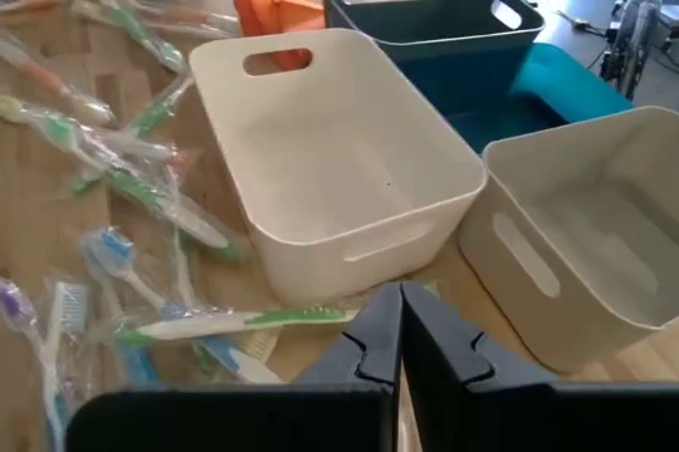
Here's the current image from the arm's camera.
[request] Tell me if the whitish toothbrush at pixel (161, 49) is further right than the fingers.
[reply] No
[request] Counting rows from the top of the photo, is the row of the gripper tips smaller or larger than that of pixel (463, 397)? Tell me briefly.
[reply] The row number is smaller for the gripper tips.
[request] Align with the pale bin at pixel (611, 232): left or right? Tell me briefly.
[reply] My answer: right.
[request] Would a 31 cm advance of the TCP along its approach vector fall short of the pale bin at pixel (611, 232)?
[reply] No
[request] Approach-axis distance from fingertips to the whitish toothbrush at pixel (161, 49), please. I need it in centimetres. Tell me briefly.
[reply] Approx. 33.9 cm.
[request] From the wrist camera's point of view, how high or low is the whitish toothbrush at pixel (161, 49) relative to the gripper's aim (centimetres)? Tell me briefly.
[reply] A correction of 7.8 cm up.
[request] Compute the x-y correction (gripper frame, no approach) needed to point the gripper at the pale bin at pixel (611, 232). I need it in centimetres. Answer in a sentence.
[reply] It's 18.6 cm right and 6.5 cm down in the gripper's frame.
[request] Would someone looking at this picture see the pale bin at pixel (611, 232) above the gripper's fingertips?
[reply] Yes.
